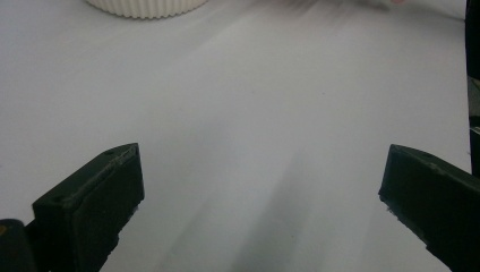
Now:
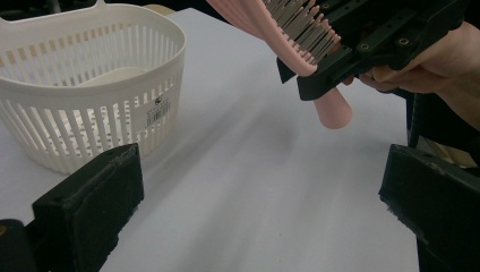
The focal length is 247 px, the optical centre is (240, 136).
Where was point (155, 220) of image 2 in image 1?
[203, 55]
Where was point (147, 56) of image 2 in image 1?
out of view
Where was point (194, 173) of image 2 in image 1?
[237, 29]
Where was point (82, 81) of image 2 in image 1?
out of view
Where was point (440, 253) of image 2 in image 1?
on the gripper
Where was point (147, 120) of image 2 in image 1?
out of view
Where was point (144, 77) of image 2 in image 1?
out of view
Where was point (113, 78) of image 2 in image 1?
out of view
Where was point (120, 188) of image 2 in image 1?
on the gripper
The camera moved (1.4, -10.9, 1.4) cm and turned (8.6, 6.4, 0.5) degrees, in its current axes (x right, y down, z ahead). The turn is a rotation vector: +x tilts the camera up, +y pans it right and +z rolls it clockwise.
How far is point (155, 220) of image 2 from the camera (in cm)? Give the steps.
Match in image 1: (203, 55)
Lens distortion: small
Without the rotation = (203, 55) rotated by (-8.6, -6.4, -0.5) degrees = (176, 94)
Disparity in y = 94 − 220 = -126 px
Pixels from centre = 94 − 136 = -42 px
Depth = (focal length × move down − pixels from centre × move ahead) ÷ disparity = (247 × (-10.9) − (-42) × 1.4) ÷ (-126) = (-2692.3 − (-58.8)) ÷ (-126) = -2633.5 ÷ (-126) = 20.9 cm
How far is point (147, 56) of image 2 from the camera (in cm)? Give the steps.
Match in image 1: out of view, so can't triangulate
Estimated depth ≈ 28.5 cm
